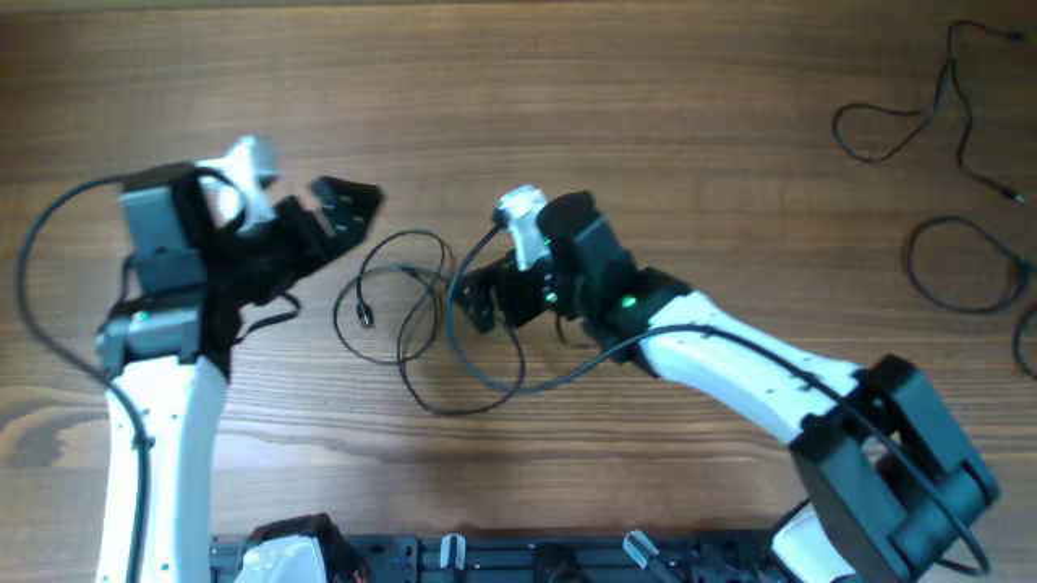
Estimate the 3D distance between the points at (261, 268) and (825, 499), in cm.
45.5
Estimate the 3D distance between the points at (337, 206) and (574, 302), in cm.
23.4
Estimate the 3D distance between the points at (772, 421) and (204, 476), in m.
0.377
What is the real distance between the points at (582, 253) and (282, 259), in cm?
25.5
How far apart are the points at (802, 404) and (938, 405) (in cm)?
7.7
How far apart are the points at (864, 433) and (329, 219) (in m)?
0.443
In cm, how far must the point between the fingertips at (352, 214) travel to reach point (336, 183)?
9.1
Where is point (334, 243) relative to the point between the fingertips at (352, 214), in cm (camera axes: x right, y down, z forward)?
0.4, 3.4, -8.7
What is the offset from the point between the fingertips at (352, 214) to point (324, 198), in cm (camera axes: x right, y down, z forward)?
-0.2, -0.4, -9.6
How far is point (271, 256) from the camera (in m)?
0.620
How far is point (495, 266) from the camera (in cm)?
74.0
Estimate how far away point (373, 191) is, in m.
0.689
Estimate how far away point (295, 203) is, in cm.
62.5
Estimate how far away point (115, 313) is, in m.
0.509
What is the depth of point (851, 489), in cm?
43.0
